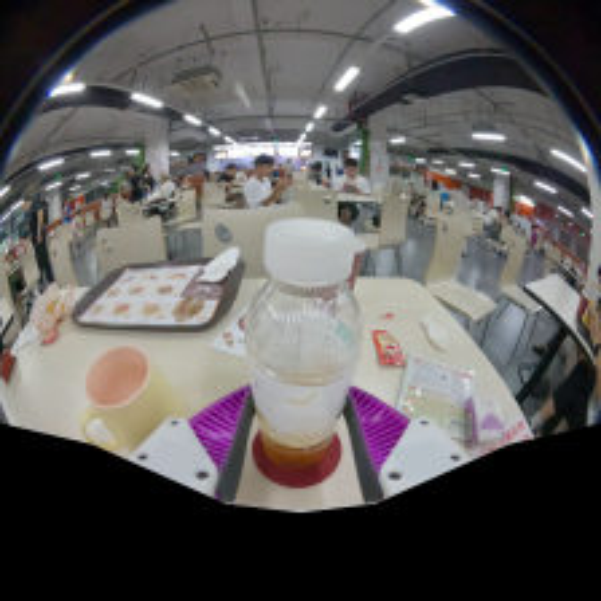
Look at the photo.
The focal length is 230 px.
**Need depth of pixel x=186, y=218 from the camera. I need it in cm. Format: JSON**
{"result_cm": 290.5}

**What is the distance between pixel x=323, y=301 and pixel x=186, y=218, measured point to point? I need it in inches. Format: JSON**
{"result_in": 135.7}

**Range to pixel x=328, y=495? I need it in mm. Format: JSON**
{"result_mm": 157}

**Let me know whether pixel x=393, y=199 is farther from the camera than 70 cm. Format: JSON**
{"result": true}

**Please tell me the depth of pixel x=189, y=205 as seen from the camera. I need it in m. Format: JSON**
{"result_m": 2.880}

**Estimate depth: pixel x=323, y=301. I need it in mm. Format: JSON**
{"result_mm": 95}

